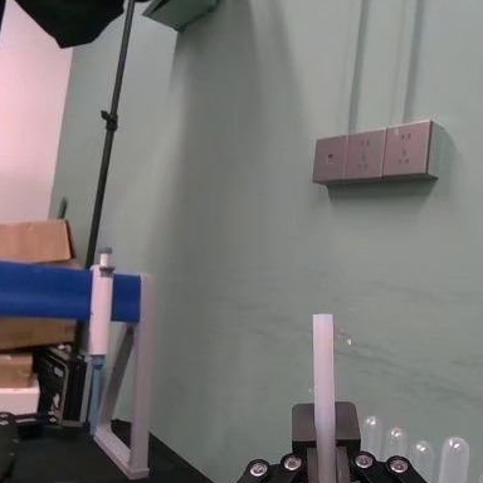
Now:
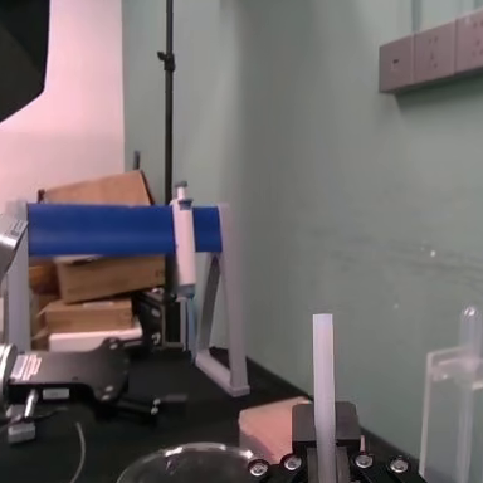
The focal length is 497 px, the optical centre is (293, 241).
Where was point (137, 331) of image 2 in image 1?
[34, 391]
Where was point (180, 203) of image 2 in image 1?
[101, 269]
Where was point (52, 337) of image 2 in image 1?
out of view
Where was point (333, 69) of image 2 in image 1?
[272, 153]
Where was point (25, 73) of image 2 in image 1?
out of view
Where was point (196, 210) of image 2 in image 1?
[118, 278]
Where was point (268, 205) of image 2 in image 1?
[193, 274]
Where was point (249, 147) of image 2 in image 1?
[181, 214]
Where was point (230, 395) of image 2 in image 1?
[127, 477]
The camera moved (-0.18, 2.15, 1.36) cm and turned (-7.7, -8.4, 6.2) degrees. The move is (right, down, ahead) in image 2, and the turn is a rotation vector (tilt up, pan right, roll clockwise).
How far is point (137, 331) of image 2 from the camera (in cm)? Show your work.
Match in image 1: (34, 391)
Lens distortion: small
Corrected for the turn = (34, 391) rotated by (7.7, 8.4, -6.2) degrees = (139, 335)
Parallax in y = 335 - 331 = 4 px, too small to triangulate
Estimated depth: about 176.6 cm
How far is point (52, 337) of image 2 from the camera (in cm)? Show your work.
Match in image 1: out of view, so can't triangulate
Estimated depth: about 166.4 cm
